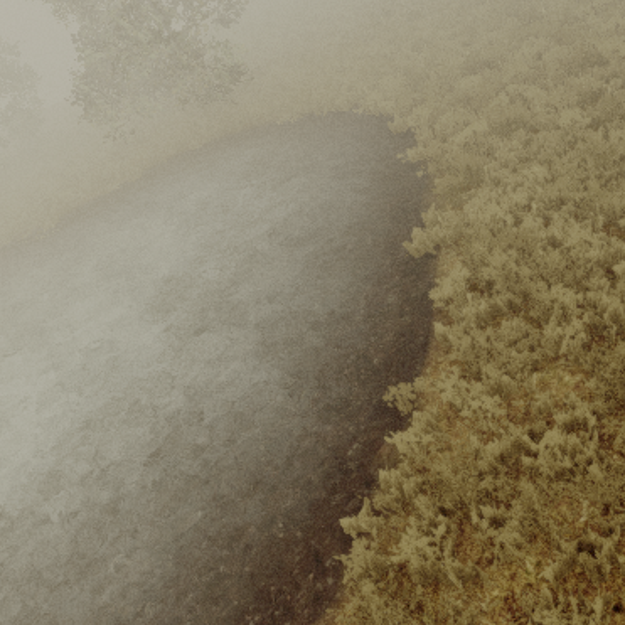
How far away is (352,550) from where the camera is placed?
198 inches

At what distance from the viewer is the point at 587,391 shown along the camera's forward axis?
563cm

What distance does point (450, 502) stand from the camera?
5.19m

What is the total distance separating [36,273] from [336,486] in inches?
475

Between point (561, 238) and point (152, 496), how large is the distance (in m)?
6.17

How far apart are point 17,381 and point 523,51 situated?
12852mm

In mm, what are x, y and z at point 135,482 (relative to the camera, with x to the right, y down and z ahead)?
(-2309, 2167, 7498)

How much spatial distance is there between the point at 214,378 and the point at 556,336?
4879 millimetres

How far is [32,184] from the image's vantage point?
67.8 feet

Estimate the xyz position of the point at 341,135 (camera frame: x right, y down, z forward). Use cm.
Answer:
(75, -462, 1345)

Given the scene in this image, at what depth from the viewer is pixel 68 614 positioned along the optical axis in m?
6.46

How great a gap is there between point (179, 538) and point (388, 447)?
2590 millimetres

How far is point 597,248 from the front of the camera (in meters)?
6.51

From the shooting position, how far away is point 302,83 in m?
16.7

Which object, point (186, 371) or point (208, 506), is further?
point (186, 371)

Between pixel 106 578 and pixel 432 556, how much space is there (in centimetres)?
384

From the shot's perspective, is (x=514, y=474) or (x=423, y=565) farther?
(x=514, y=474)

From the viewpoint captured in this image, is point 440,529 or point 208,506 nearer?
point 440,529

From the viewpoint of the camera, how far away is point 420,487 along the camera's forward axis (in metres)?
5.57

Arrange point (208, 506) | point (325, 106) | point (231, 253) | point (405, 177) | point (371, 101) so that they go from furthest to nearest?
point (325, 106) → point (371, 101) → point (231, 253) → point (405, 177) → point (208, 506)

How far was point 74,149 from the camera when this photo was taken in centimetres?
2279

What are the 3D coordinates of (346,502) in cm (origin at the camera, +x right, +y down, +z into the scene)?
(36, 193, 592)

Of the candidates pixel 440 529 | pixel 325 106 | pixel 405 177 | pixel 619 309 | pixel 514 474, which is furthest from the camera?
pixel 325 106
